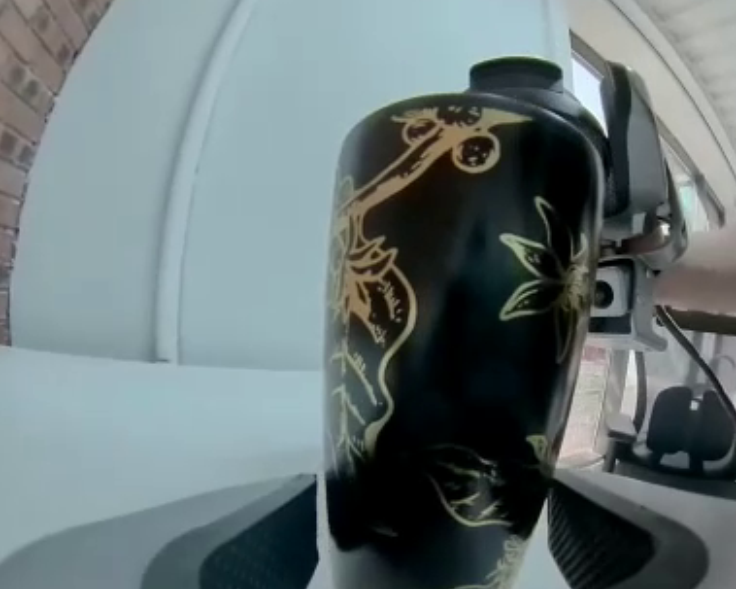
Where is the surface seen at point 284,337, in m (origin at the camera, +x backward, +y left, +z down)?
(-0.580, 0.166, 0.082)

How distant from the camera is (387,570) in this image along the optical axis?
0.075m

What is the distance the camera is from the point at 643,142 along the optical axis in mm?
91

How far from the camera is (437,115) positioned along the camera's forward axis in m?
0.070

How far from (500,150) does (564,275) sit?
3.6 centimetres

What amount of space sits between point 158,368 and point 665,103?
9.923 ft

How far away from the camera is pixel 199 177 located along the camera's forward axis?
54.1 centimetres

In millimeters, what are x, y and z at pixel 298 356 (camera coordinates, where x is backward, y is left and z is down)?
(-585, 142, 122)

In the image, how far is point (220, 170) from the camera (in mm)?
551

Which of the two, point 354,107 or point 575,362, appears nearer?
point 575,362

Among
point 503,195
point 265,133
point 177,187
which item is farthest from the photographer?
point 265,133

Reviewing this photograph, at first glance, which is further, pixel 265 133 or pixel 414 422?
pixel 265 133

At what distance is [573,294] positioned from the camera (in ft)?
0.221

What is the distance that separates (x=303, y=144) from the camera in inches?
23.12

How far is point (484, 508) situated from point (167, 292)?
1.979 ft

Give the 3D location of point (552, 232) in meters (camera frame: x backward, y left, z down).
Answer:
(-0.066, -0.046, -0.017)

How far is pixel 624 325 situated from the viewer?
13.4 cm

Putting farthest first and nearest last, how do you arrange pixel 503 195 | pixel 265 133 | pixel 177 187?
pixel 265 133 > pixel 177 187 > pixel 503 195

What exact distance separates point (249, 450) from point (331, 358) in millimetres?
361

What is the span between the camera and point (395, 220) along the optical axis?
0.074 meters

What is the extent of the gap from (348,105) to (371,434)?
700 mm

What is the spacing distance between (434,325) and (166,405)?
467 mm
